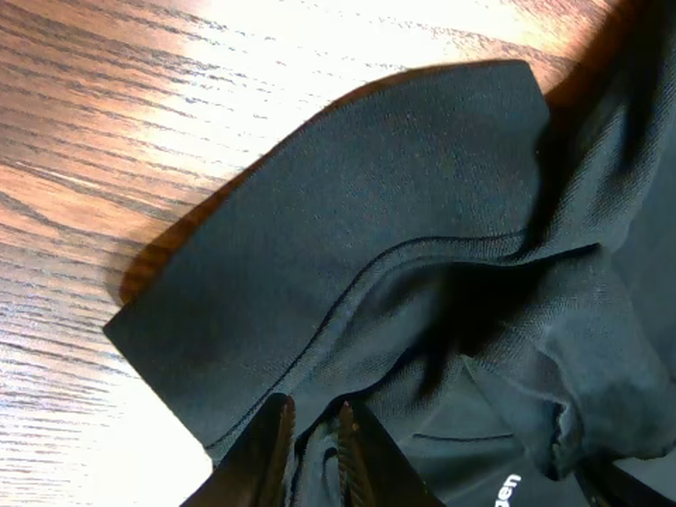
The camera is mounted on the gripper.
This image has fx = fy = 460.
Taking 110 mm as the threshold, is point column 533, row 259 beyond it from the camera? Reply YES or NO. YES.
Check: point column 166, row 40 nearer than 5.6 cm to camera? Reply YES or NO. NO.
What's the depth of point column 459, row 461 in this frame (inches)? Approximately 8 in.
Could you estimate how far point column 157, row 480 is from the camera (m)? Approximately 0.18 m.
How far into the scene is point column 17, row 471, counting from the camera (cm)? Approximately 15 cm.
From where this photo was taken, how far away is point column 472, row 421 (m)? Approximately 0.20 m.
